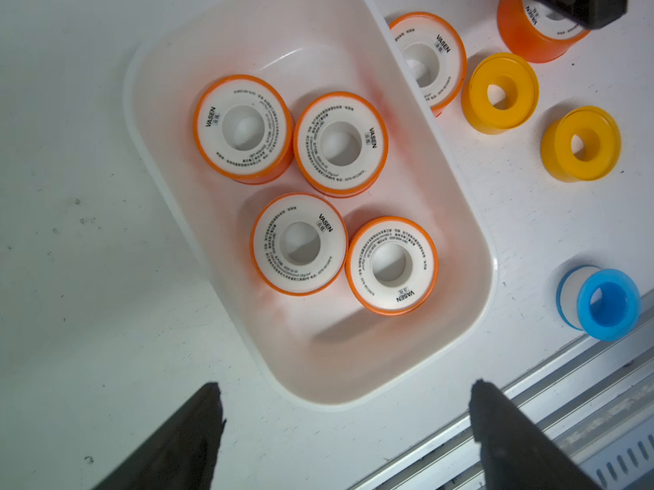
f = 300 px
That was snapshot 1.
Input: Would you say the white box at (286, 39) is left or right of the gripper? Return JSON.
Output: {"answer": "left"}
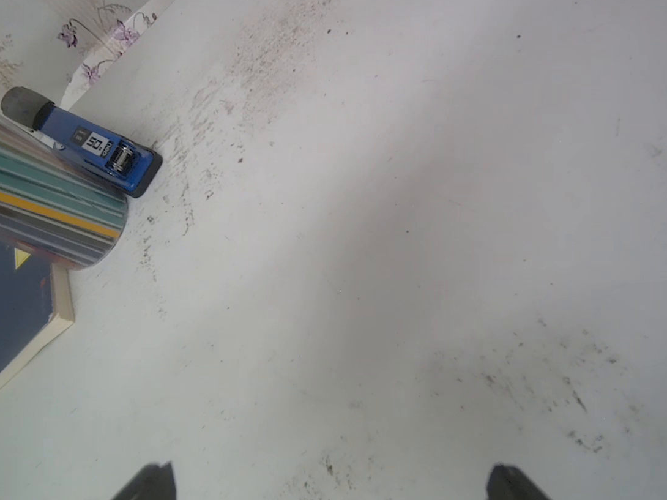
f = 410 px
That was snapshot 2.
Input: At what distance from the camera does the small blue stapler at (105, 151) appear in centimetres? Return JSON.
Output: {"answer_cm": 30}
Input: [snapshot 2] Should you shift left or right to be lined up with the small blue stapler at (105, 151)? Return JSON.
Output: {"answer": "left"}
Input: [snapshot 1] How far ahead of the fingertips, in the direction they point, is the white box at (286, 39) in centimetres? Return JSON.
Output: {"answer_cm": 20}
